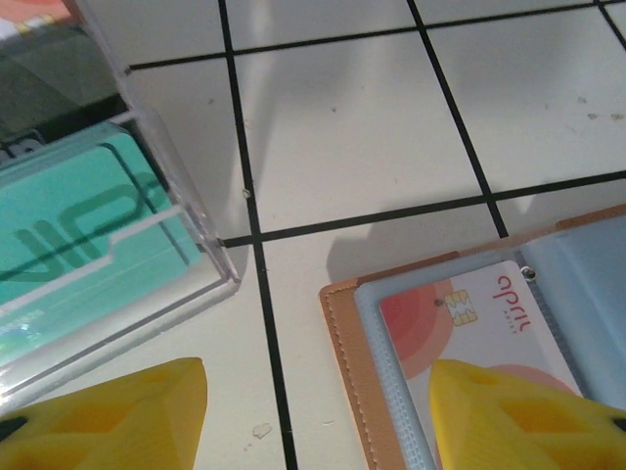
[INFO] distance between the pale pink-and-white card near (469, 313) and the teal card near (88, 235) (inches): 5
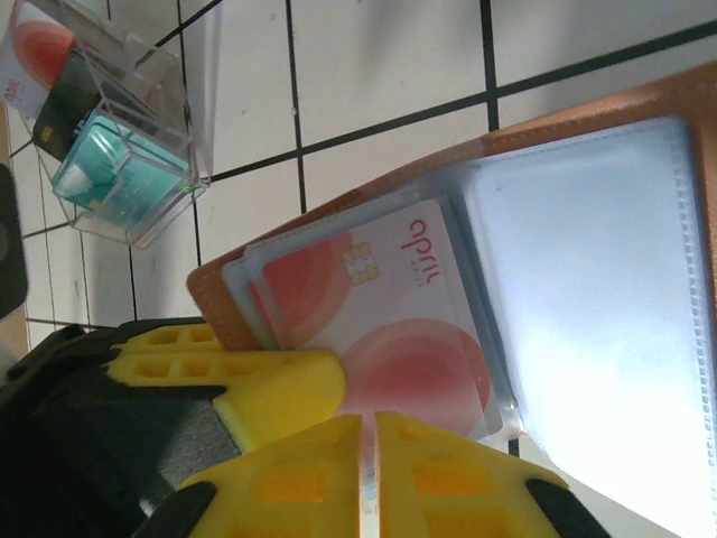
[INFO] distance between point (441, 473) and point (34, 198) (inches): 23
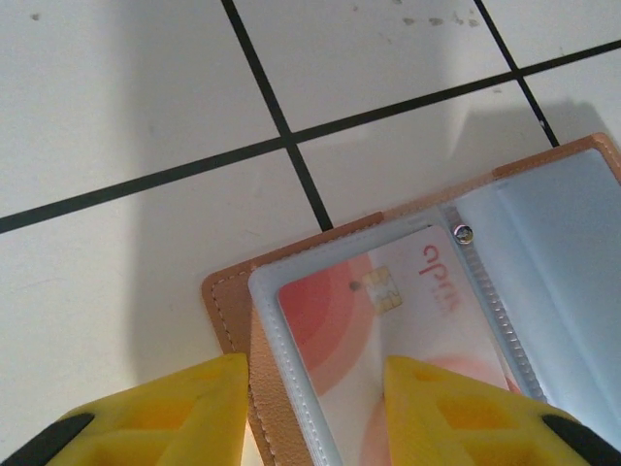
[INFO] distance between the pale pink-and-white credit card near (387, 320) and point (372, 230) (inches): 1
